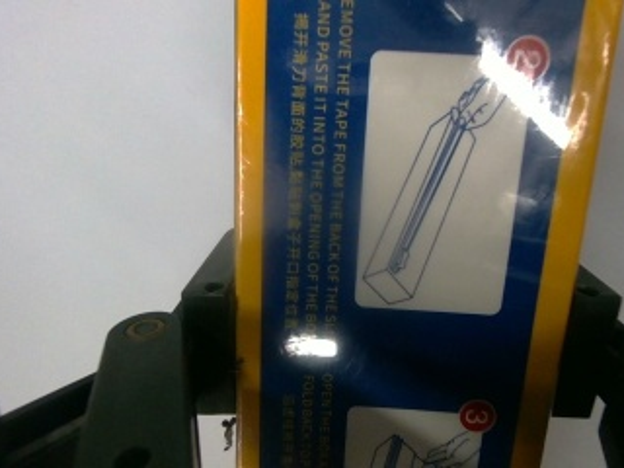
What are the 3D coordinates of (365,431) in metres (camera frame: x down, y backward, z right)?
(0.036, -0.076, 0.010)

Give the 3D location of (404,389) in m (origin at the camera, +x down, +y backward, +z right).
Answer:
(0.027, -0.074, 0.016)

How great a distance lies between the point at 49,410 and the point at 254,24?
6.7 cm

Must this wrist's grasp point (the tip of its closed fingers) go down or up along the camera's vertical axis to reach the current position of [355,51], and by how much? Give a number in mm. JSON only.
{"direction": "up", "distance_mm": 34}

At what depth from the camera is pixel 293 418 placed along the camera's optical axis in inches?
3.04

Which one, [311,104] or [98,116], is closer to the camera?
[311,104]

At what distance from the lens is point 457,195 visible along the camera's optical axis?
66 millimetres

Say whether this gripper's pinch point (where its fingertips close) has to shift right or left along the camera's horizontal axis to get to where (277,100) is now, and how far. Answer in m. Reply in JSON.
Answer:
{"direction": "left", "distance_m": 0.021}

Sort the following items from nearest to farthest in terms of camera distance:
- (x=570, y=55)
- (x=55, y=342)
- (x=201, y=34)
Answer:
(x=570, y=55), (x=201, y=34), (x=55, y=342)

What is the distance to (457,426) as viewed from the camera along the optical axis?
7.4cm

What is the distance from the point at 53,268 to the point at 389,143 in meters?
0.16

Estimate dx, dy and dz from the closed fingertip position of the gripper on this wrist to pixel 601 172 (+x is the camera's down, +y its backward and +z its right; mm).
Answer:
(-24, -6, 68)

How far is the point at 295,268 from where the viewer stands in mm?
72

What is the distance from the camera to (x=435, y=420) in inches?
2.93

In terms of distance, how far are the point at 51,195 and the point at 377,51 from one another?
0.501 feet

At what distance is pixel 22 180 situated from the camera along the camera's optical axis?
0.560 ft

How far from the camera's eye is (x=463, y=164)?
65mm

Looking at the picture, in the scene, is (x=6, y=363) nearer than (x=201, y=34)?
No

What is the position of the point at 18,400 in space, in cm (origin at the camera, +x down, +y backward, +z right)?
(7.2, -18.9, -12.6)

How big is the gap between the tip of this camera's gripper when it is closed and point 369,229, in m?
0.04

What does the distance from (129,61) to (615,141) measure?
158 millimetres

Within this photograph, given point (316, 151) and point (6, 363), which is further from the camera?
point (6, 363)

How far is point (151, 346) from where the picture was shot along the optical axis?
0.07 m

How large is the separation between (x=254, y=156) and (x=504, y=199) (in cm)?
4.0

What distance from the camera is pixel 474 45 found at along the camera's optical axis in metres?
0.06

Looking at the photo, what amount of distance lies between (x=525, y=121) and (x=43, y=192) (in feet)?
0.56

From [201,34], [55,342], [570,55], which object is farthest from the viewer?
[55,342]
